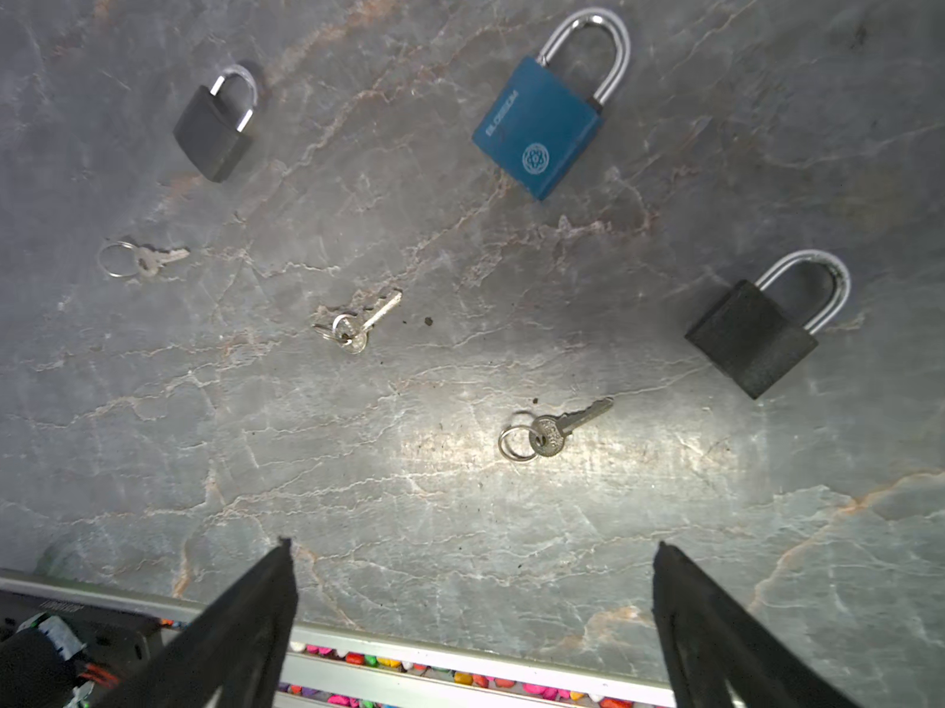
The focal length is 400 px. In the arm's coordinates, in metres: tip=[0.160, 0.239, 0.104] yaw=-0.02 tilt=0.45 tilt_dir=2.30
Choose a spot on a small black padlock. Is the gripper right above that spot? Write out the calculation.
Small black padlock: at (753, 343)
Where the gripper would land: (532, 428)
Offset right in the image ≈ 0.080 m
Offset up in the image ≈ 0.042 m
Image right, in the arm's axes = (cos(yaw), sin(yaw)) = (cos(-0.02), sin(-0.02)) = (1.000, -0.020)
Image up, in the arm's axes = (-sin(yaw), cos(yaw)) = (0.020, 1.000)
Move = offset right × image right + offset up × image up = 0.080 × (1.000, -0.020) + 0.042 × (0.020, 1.000) = (0.081, 0.040) m
New position = tip + move = (0.160, 0.239) + (0.081, 0.040) = (0.241, 0.279) m
Length of the move = √(0.081² + 0.040²) = 0.090 m
Lined up (within 0.02 m)? 0.090 ≥ 0.02, so no
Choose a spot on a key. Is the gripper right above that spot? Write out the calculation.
Key: at (556, 426)
Where the gripper would land: (532, 428)
Offset right in the image ≈ 0.010 m
Offset up in the image ≈ 0.002 m
Image right, in the arm's axes = (cos(yaw), sin(yaw)) = (cos(-0.02), sin(-0.02)) = (1.000, -0.020)
Image up, in the arm's axes = (-sin(yaw), cos(yaw)) = (0.020, 1.000)
Move = offset right × image right + offset up × image up = 0.010 × (1.000, -0.020) + 0.002 × (0.020, 1.000) = (0.010, 0.002) m
New position = tip + move = (0.160, 0.239) + (0.010, 0.002) = (0.170, 0.241) m
Length of the move = √(0.010² + 0.002²) = 0.010 m
Lined up (within 0.02 m)? 0.010 < 0.02, so yes
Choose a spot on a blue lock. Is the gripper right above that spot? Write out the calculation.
Blue lock: at (540, 124)
Where the gripper would land: (532, 428)
Offset right in the image ≈ 0.003 m
Offset up in the image ≈ 0.117 m
Image right, in the arm's axes = (cos(yaw), sin(yaw)) = (cos(-0.02), sin(-0.02)) = (1.000, -0.020)
Image up, in the arm's axes = (-sin(yaw), cos(yaw)) = (0.020, 1.000)
Move = offset right × image right + offset up × image up = 0.003 × (1.000, -0.020) + 0.117 × (0.020, 1.000) = (0.005, 0.117) m
New position = tip + move = (0.160, 0.239) + (0.005, 0.117) = (0.165, 0.356) m
Length of the move = √(0.005² + 0.117²) = 0.117 m
Lined up (within 0.02 m)? 0.117 ≥ 0.02, so no
